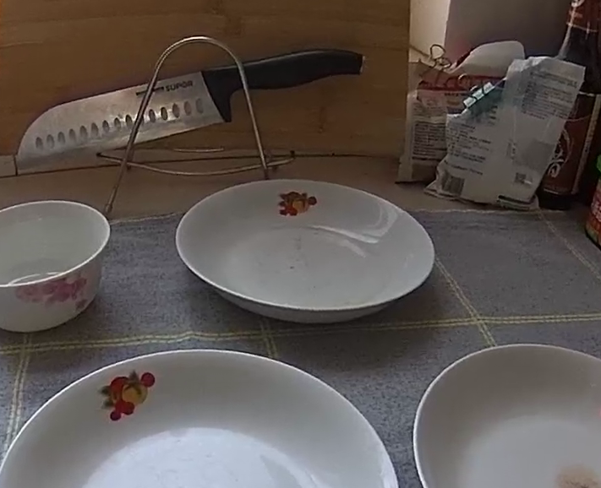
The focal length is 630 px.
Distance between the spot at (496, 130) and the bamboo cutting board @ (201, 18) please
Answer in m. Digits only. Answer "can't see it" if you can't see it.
0.274
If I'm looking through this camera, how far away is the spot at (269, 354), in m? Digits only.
0.373
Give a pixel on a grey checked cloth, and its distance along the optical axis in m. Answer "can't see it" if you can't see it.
(531, 304), 0.445 m
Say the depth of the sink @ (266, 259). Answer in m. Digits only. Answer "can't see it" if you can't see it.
can't see it
